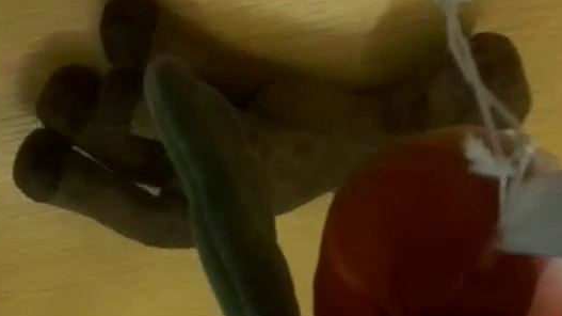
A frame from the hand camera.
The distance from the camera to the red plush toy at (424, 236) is 0.136 meters.
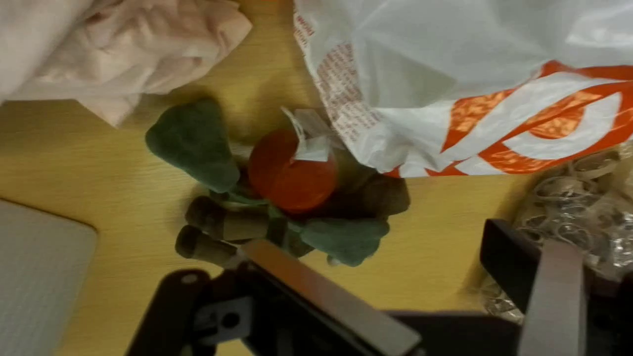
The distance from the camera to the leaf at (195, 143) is 0.280 meters.
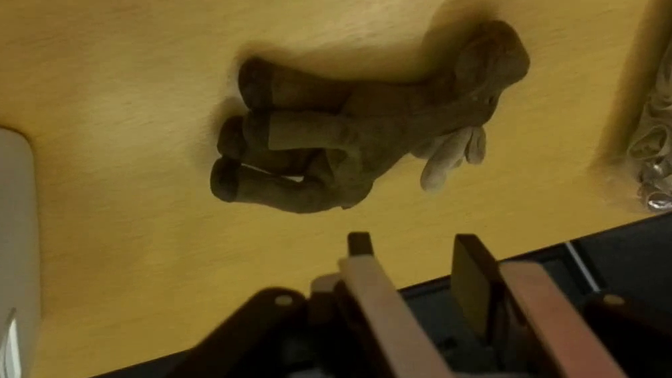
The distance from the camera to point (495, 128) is 0.411 meters.
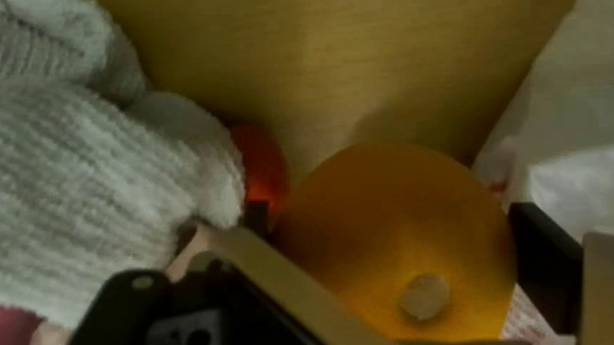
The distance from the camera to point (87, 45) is 0.211 meters.
